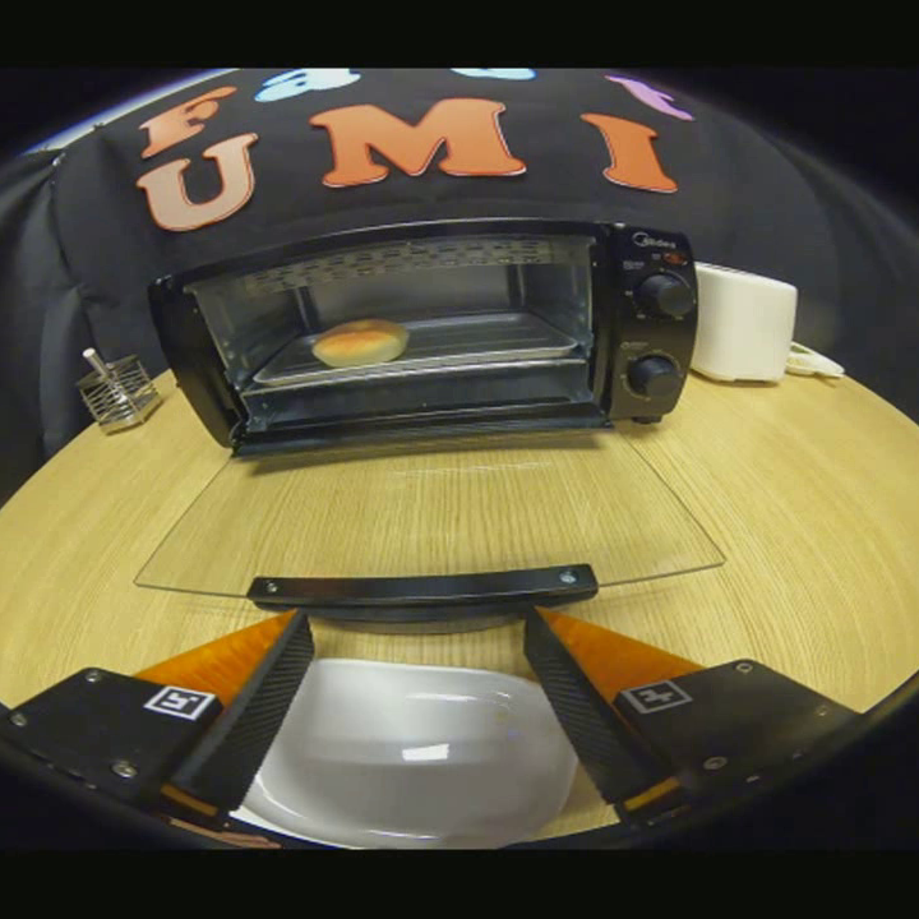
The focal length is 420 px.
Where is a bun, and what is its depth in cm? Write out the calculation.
Location: (360, 342)
Opposite edges: (311, 350), (409, 336)
Size in pixels = sqrt((409 - 311)**2 + (350 - 336)**2) = 99 px
True size ~ 7.3 cm
Distance from the camera = focal length * true size / size in pixels = 420 * 7.3 / 99 = 31.0 cm
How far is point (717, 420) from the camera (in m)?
0.282
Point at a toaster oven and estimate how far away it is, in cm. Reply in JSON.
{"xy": [425, 332], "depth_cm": 35.8}
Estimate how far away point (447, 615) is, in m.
0.158
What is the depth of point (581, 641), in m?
0.115
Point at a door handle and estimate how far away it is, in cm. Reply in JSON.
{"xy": [421, 589], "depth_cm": 15.5}
